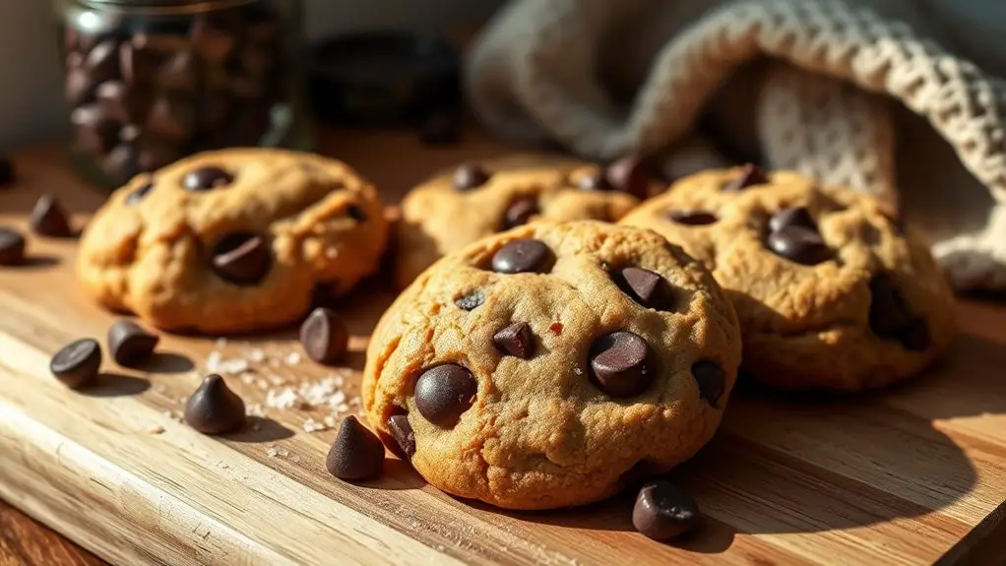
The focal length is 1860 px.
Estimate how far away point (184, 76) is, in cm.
43.4
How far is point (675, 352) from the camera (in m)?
0.336
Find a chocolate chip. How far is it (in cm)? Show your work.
Location: (896, 316)
Endpoints: (870, 281), (919, 349)
Size in pixels = sqrt((919 - 870)^2 + (349 - 281)^2) = 84 px
Real size ≈ 1.7 cm
Depth = focal length * real size / size in pixels = 1860 * 1.7 / 84 = 37.6 cm
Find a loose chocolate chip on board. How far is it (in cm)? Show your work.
Location: (664, 511)
Endpoints: (633, 508), (698, 515)
Size in pixels = sqrt((698 - 633)^2 + (515 - 508)^2) = 65 px
Real size ≈ 1.1 cm
Depth = focal length * real size / size in pixels = 1860 * 1.1 / 65 = 31.5 cm
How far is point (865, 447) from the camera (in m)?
0.354
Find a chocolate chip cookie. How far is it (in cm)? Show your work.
Location: (553, 365)
Endpoints: (363, 398), (737, 329)
Size in pixels = sqrt((737 - 363)^2 + (398 - 329)^2) = 380 px
Real size ≈ 6.9 cm
Depth = focal length * real size / size in pixels = 1860 * 6.9 / 380 = 33.8 cm
